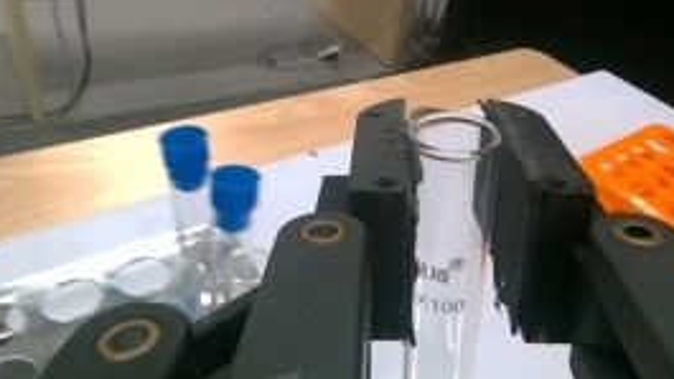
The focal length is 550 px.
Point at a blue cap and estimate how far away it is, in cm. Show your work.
Pixel: (237, 179)
Edges: (235, 166), (235, 230)
Size in the image = 230 - 166 = 64 px
Real size ≈ 2.1 cm
Depth = focal length * real size / size in the image = 550 * 2.1 / 64 = 18.0 cm
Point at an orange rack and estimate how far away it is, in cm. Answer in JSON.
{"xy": [660, 176], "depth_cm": 38.0}
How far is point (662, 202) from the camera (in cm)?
35.3
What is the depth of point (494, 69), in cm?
63.5
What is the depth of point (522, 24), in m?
1.503
